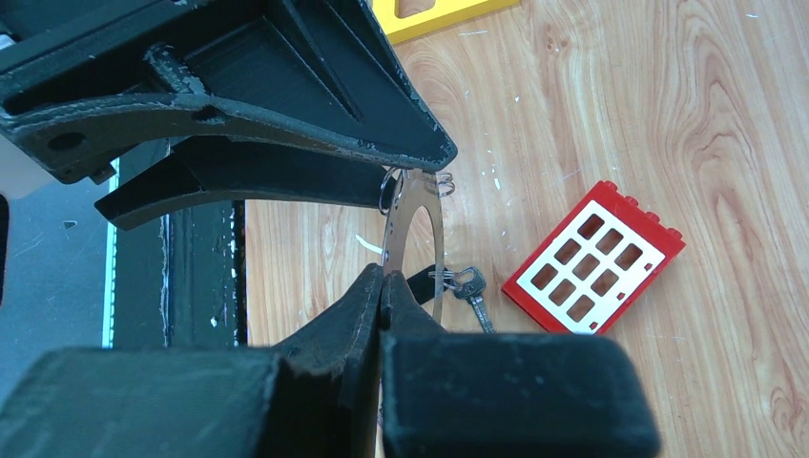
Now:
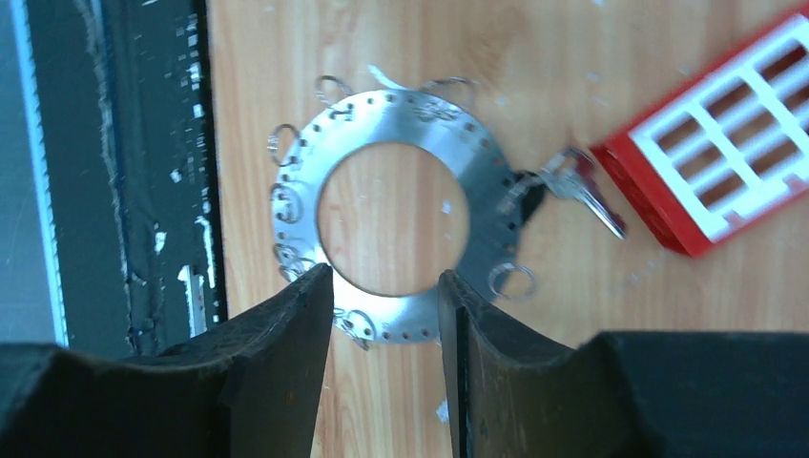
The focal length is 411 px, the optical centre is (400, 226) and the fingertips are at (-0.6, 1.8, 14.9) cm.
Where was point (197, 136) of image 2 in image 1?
[231, 292]
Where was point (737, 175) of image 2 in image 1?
[588, 297]
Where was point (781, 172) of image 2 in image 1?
[613, 291]
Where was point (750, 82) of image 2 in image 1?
[577, 240]
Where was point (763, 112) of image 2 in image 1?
[590, 257]
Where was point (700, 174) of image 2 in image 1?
[565, 300]
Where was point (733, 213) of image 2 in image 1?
[593, 323]
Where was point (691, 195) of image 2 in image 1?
[563, 313]
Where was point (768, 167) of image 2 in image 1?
[605, 289]
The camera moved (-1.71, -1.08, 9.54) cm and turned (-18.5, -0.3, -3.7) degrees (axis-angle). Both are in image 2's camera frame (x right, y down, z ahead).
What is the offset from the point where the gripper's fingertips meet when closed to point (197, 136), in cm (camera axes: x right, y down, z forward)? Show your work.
Match in image 1: (231, 292)
Lens distortion: small
Without the rotation = (231, 292) rotated by (18.5, 0.3, 3.7) degrees = (233, 147)
Shift in x = 233 − 197 = 36 px
Pixels from centre = 233 − 400 = -167 px
Depth = (focal length × move right − pixels from centre × move ahead) ÷ shift = (411 × (-1.71) − (-167) × 9.54) ÷ 36 = (-702.81 − (-1593.18)) ÷ 36 = 890.37 ÷ 36 = 24.7 cm
Right of the camera ≈ -12.3 cm
Down from the camera ≈ -5.4 cm
Offset = (right, down, depth) − fingertips = (-12.3, -5.4, 24.7) − (-0.6, 1.8, 14.9) = (-11.7, -7.2, 9.8) cm
Between the fingers? no
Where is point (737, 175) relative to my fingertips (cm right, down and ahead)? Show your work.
Match in image 1: (588, 297)
Lens distortion: small
Without the rotation = (588, 297) rotated by (18.5, 0.3, 3.7) degrees = (588, 175)
Shift in x = 588 − 737 = -149 px
Pixels from centre = 588 − 400 = 188 px
Depth = (focal length × move right − pixels from centre × move ahead) ÷ shift = (411 × (-1.71) − 188 × 9.54) ÷ (-149) = (-702.81 − 1793.52) ÷ (-149) = -2496.33 ÷ (-149) = 16.8 cm
Right of the camera ≈ 14.0 cm
Down from the camera ≈ -2.1 cm
Offset = (right, down, depth) − fingertips = (14.0, -2.1, 16.8) − (-0.6, 1.8, 14.9) = (14.6, -3.9, 1.9) cm
Between the fingers? no
